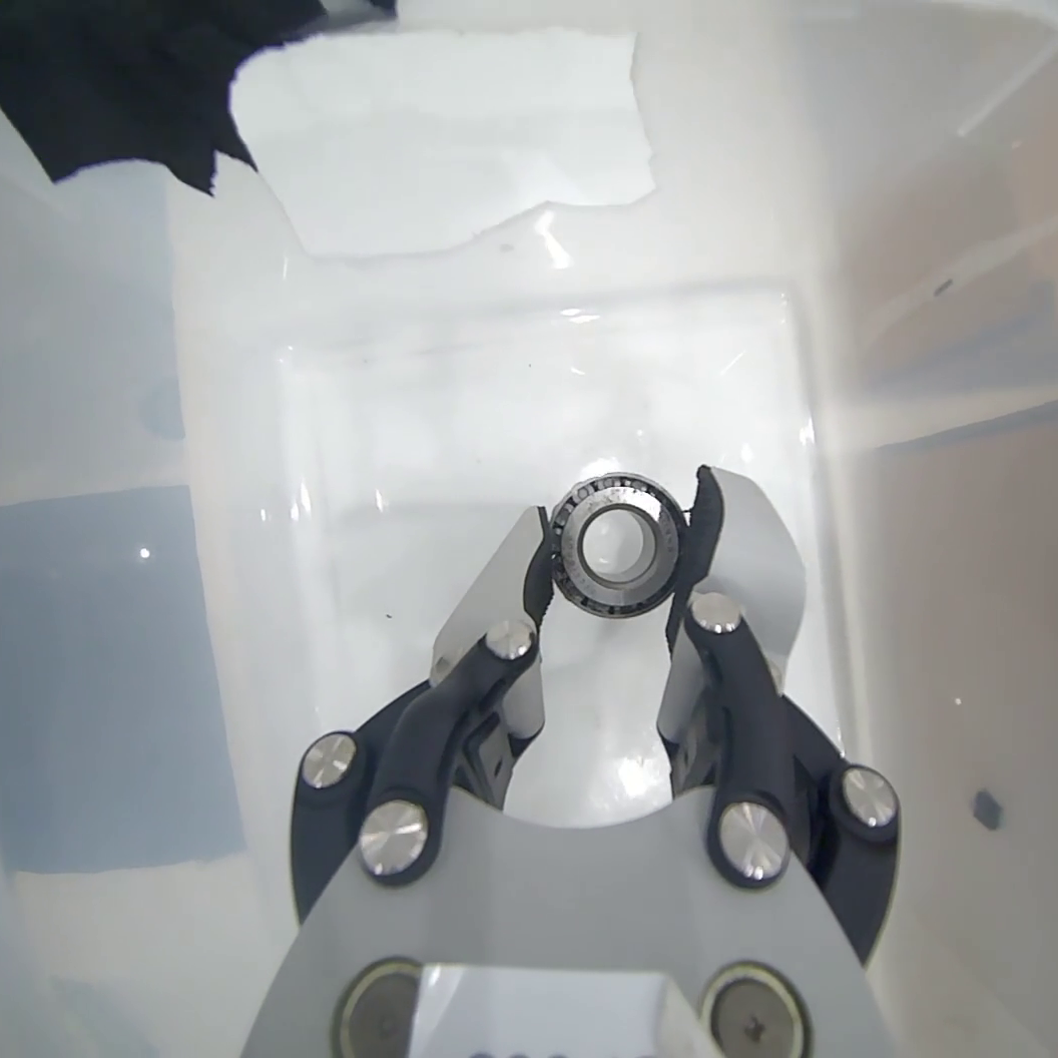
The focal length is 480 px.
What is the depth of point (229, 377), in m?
0.145
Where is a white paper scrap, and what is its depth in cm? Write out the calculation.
Location: (451, 141)
Endpoints: (255, 161), (635, 102)
Size in pixels = √((635 - 255)² + (161 - 102)²) = 385 px
Physical size ≈ 6.7 cm
Depth = focal length × physical size / size in pixels = 480 × 6.7 / 385 = 8.4 cm
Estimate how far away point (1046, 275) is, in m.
0.081
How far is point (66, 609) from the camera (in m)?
0.141
